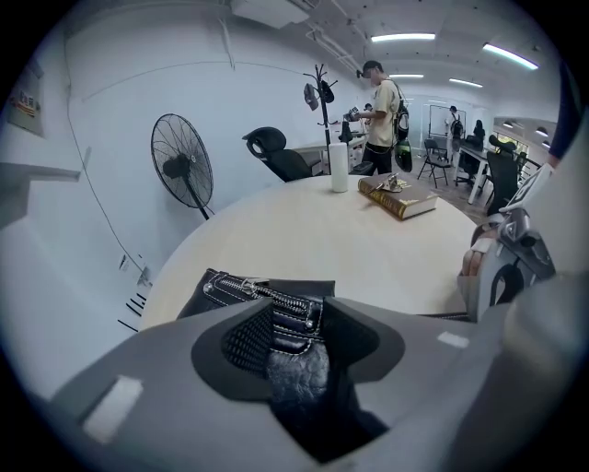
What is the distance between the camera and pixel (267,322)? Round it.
about 9 centimeters
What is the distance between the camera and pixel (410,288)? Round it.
about 19 centimeters
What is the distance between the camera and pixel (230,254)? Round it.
about 35 centimeters
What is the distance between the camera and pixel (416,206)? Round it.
about 29 centimeters
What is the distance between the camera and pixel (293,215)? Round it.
about 44 centimeters
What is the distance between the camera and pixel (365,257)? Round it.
about 26 centimeters
